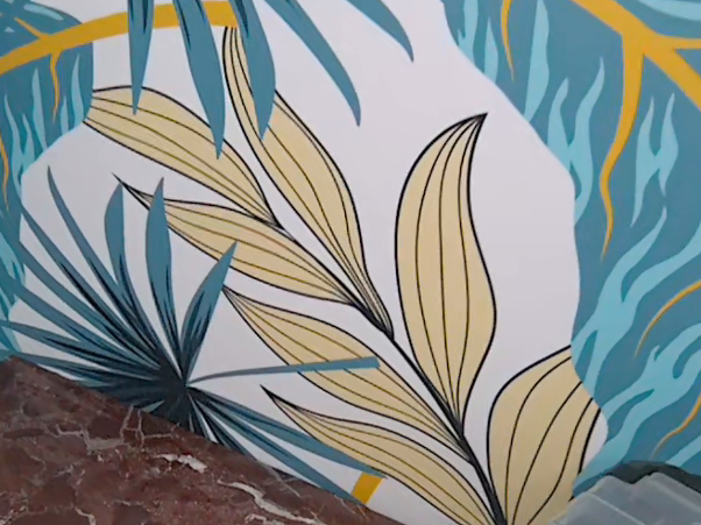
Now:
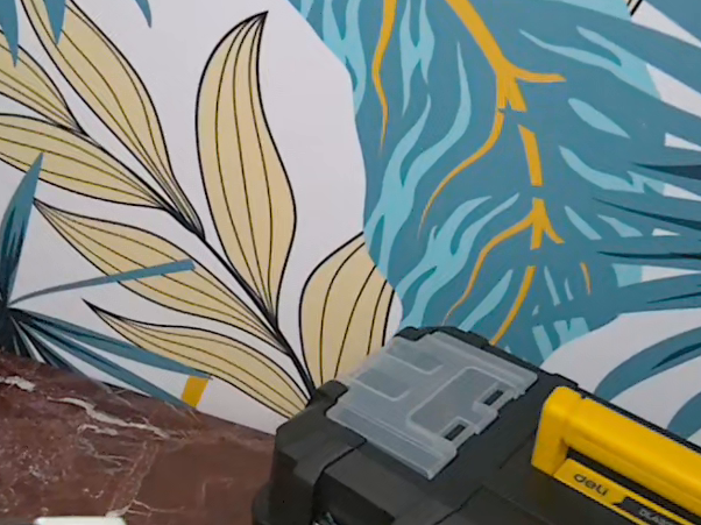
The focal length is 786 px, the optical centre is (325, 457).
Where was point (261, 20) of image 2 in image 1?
[478, 122]
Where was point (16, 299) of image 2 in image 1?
[196, 379]
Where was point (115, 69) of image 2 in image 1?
[318, 165]
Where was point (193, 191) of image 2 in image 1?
[386, 289]
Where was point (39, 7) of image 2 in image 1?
[247, 103]
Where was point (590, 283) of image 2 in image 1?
out of view
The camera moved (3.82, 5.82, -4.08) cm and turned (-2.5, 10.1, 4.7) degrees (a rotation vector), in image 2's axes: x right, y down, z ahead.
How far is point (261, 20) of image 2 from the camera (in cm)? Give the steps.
Same point in image 1: (478, 122)
Lens distortion: small, but non-square pixels can throw off triangulation
Estimated depth ≈ 57.0 cm
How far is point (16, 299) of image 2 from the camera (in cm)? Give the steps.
Same point in image 1: (196, 379)
Lens distortion: small, but non-square pixels can throw off triangulation
Estimated depth ≈ 78.5 cm
